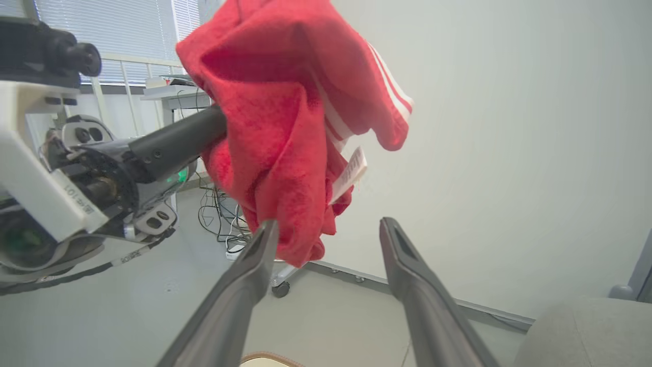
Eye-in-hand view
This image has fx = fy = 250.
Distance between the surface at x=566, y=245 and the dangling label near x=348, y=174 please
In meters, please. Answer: 0.721
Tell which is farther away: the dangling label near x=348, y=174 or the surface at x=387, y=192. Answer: surface at x=387, y=192
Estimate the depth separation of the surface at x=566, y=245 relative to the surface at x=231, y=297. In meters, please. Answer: 0.507
